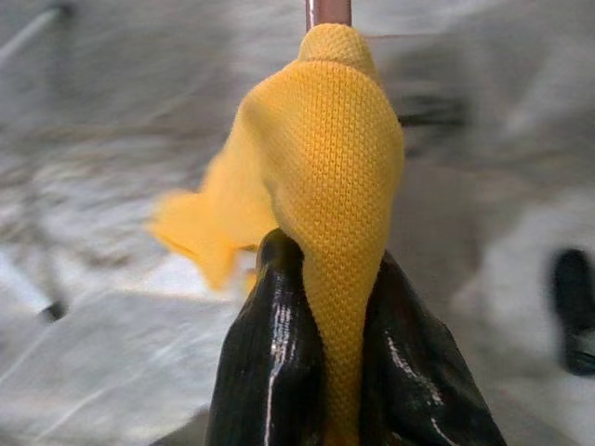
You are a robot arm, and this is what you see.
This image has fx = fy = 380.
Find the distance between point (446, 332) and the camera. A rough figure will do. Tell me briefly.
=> In camera coordinates, point (446, 332) has a depth of 0.06m.
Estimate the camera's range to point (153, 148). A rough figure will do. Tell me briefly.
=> Relative to the camera, point (153, 148) sits at a depth of 0.72m.
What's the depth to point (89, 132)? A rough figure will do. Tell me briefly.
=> The camera sees point (89, 132) at a depth of 0.74m.
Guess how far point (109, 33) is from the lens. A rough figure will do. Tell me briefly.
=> Measured from the camera, point (109, 33) is 0.75m away.
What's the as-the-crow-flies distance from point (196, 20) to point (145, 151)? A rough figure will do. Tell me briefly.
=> distance from point (196, 20) to point (145, 151) is roughly 0.28m
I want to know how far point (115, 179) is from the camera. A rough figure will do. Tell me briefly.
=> Point (115, 179) is at a depth of 0.73m.
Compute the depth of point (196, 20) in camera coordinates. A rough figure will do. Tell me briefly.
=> Point (196, 20) sits 0.73m from the camera.
